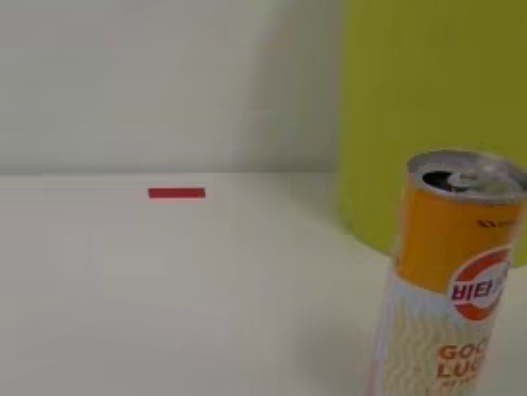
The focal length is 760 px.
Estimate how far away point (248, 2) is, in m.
0.573
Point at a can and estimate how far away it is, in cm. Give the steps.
Location: (460, 230)
Opposite edges: (389, 287), (497, 307)
Apparent size = sqrt((497 - 389)^2 + (307 - 287)^2) = 110 px
Real size: about 4.7 cm
Depth = focal length * real size / apparent size = 760 * 4.7 / 110 = 32.5 cm
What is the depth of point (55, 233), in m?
0.553
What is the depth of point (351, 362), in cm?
42.9
